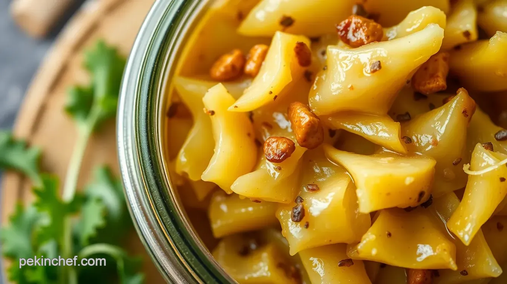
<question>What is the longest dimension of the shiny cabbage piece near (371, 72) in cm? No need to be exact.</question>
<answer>3 centimetres</answer>
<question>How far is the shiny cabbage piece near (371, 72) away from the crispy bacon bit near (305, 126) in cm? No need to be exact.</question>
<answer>2 centimetres</answer>
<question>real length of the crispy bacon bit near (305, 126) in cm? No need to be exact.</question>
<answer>1 centimetre</answer>
